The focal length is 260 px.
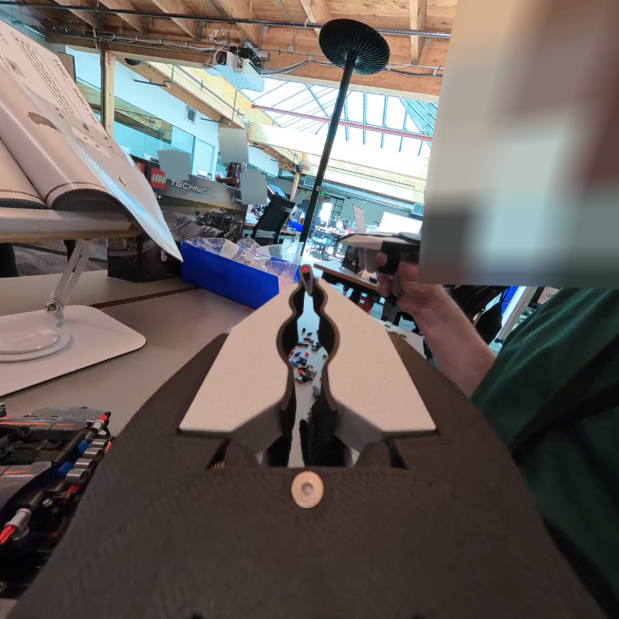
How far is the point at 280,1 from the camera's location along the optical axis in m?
3.432

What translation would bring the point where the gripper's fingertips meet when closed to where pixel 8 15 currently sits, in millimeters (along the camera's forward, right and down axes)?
(4633, -5539, -5404)

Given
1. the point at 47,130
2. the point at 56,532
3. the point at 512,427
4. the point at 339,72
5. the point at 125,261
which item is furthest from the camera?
the point at 339,72

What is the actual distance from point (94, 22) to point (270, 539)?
315.68 inches

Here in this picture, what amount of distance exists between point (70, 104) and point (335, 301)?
546 mm

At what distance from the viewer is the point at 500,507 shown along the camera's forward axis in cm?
5.0

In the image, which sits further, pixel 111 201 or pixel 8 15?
pixel 8 15

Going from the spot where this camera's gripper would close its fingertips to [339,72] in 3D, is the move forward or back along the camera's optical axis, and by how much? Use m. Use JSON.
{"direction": "forward", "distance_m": 3.702}

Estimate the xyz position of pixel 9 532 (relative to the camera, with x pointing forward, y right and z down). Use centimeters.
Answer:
(14.0, -16.1, 12.0)

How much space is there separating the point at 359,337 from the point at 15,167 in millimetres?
362

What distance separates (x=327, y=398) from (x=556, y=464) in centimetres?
25.5

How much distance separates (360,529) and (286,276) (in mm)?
728

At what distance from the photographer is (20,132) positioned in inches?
9.83

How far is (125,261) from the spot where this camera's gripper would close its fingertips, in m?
0.597

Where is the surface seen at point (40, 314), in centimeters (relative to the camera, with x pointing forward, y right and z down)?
(38.5, -39.9, 0.8)

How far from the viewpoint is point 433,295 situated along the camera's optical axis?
400 millimetres

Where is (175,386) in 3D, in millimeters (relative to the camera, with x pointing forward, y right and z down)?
(75, -38, 22)

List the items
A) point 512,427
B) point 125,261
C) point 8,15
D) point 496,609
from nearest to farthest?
point 496,609, point 512,427, point 125,261, point 8,15

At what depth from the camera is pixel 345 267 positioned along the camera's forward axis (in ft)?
7.381

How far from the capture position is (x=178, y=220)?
633mm

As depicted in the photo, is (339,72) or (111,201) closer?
(111,201)

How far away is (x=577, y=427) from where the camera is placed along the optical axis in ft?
0.677

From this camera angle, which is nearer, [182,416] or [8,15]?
[182,416]

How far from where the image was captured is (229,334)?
94 millimetres

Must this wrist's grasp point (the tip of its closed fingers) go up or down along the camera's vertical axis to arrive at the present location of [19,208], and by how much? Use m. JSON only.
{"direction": "up", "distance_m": 0.078}

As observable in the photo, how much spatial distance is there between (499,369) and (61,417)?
16.63 inches

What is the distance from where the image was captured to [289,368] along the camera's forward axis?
80 millimetres
